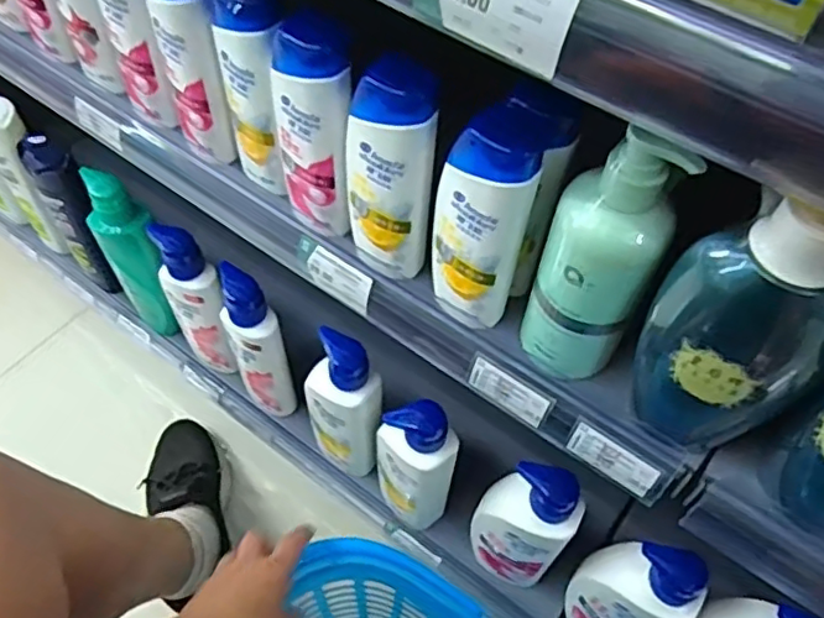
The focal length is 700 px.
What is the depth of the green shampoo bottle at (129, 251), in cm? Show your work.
Edge pixels: (84, 166), (176, 333)
True size ≈ 20.5 cm
Size in pixels = sqrt((176 - 84)^2 + (333 - 166)^2) = 191 px
Distance = focal length * true size / size in pixels = 700 * 20.5 / 191 = 75.1 cm
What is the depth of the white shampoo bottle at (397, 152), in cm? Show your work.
Edge pixels: (400, 53), (380, 272)
True size ≈ 14.1 cm
Size in pixels = sqrt((400 - 380)^2 + (272 - 53)^2) = 220 px
Distance = focal length * true size / size in pixels = 700 * 14.1 / 220 = 44.9 cm
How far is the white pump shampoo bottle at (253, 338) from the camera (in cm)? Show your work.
Edge pixels: (225, 260), (282, 417)
True size ≈ 16.9 cm
Size in pixels = sqrt((282 - 225)^2 + (417 - 260)^2) = 167 px
Distance = focal length * true size / size in pixels = 700 * 16.9 / 167 = 70.8 cm
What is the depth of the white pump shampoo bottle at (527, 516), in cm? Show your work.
Edge pixels: (564, 468), (486, 571)
True size ≈ 11.5 cm
Size in pixels = sqrt((564 - 486)^2 + (571 - 468)^2) = 129 px
Distance = focal length * true size / size in pixels = 700 * 11.5 / 129 = 62.4 cm
